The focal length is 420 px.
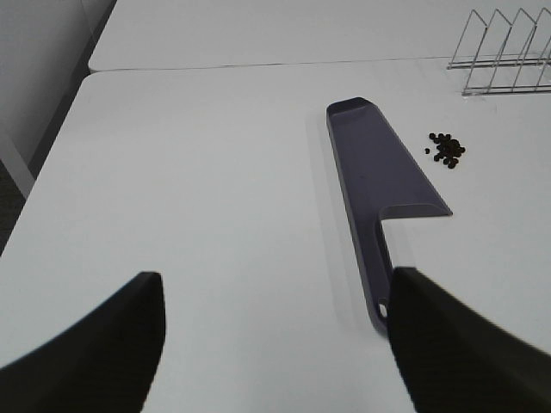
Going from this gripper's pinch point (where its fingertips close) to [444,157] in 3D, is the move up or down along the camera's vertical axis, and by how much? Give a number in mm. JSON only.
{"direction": "up", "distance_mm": 70}

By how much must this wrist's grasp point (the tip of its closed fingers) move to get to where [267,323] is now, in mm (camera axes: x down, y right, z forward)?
(92, -6, 269)

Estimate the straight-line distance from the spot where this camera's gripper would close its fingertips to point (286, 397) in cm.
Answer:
26.3

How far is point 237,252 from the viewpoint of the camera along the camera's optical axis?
44.5 centimetres

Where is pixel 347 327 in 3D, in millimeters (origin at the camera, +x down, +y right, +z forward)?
(126, 66, 385)

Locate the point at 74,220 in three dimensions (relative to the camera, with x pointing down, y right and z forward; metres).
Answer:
(0.037, -0.224, 0.482)

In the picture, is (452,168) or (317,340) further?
(452,168)

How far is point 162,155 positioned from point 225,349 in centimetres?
27.8

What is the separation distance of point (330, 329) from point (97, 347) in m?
0.33

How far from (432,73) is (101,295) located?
57.0 cm

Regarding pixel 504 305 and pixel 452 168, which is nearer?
pixel 504 305

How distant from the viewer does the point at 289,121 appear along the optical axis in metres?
0.60

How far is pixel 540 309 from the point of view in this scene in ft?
1.30

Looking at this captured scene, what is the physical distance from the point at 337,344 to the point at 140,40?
630 millimetres

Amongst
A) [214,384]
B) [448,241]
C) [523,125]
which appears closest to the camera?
[214,384]

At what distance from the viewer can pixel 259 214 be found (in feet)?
1.58

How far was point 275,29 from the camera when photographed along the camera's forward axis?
0.78 m

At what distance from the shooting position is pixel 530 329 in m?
0.38

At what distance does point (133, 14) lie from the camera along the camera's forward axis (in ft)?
2.72

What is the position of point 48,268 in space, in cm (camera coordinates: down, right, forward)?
(8.3, -23.0, 43.8)

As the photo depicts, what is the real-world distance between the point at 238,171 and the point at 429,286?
0.44m

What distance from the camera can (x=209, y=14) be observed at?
827 mm

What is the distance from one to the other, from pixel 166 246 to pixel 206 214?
57mm

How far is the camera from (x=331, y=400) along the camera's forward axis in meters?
0.34

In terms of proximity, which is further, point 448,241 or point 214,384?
point 448,241

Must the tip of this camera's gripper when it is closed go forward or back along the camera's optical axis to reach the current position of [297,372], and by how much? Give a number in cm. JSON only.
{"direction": "forward", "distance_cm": 23.8}

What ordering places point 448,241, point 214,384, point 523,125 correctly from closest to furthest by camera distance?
point 214,384
point 448,241
point 523,125
